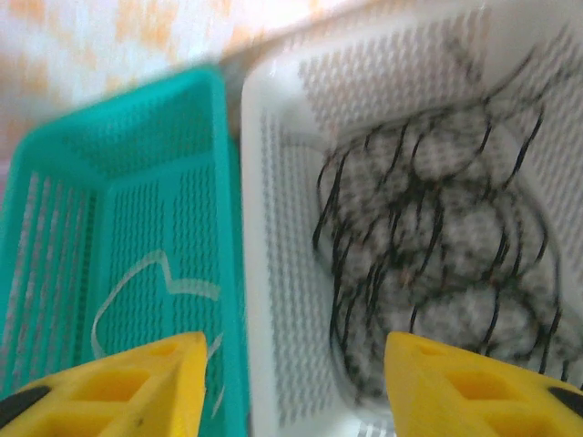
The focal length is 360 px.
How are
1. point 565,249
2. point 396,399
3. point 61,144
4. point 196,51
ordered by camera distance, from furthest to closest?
point 61,144, point 196,51, point 565,249, point 396,399

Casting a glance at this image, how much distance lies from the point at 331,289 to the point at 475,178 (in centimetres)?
16.4

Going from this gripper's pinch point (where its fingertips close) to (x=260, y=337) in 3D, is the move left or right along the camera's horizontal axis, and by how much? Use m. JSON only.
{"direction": "left", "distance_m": 0.023}

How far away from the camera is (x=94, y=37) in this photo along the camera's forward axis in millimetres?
313

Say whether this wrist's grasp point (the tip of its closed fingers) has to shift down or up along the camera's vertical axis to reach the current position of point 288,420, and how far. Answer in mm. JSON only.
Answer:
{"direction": "down", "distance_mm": 101}

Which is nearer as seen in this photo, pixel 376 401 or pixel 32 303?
pixel 376 401

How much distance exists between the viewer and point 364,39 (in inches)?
11.89

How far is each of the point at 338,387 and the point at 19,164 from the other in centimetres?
40.2

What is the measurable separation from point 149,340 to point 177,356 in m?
0.347

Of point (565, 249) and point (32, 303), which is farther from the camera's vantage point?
point (32, 303)

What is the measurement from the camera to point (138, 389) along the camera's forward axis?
6.5 cm

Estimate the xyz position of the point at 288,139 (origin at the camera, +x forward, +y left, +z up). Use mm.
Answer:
(347, 7, 74)

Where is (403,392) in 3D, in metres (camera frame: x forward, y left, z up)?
(0.080, -0.024, -0.040)

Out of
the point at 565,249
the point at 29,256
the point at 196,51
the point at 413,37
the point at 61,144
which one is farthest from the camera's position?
the point at 61,144

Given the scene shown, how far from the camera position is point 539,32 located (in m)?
0.272

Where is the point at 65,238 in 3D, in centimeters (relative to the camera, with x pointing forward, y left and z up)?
(40.6, 26.4, -2.7)

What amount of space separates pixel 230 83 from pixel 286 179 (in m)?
0.118

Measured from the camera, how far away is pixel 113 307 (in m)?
0.408

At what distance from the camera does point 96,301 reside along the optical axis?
414 millimetres

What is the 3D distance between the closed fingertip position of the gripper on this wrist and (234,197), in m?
0.218

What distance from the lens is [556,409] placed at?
0.188ft

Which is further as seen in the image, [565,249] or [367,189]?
[367,189]

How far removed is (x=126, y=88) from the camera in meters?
0.370

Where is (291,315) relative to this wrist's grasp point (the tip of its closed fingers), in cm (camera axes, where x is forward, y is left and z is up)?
(17.9, 0.3, -4.1)

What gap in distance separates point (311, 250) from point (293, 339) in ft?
0.291

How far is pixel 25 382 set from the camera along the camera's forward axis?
0.335m
